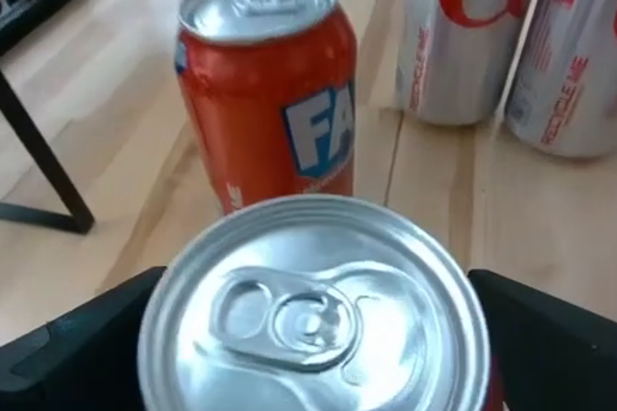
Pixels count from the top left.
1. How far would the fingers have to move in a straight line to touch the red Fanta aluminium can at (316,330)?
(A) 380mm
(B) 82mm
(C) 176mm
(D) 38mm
D
